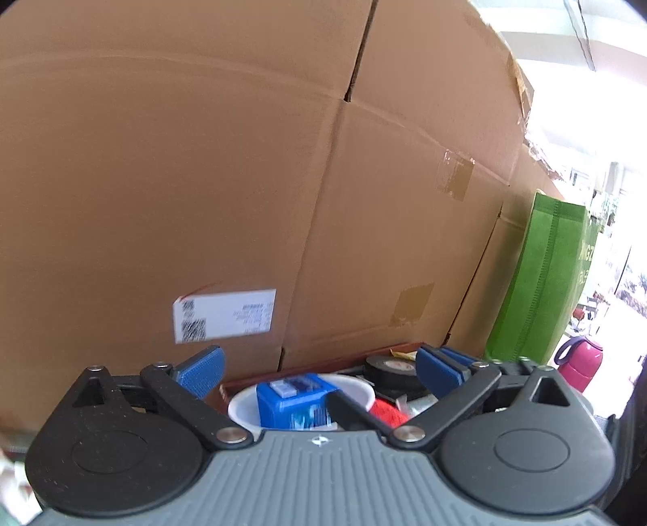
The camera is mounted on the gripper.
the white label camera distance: 8.3 inches
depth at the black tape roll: 11.2 inches
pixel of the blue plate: not visible
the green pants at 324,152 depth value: not in this picture
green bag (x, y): 538,283
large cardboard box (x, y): 201,182
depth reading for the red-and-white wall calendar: can't see any red-and-white wall calendar
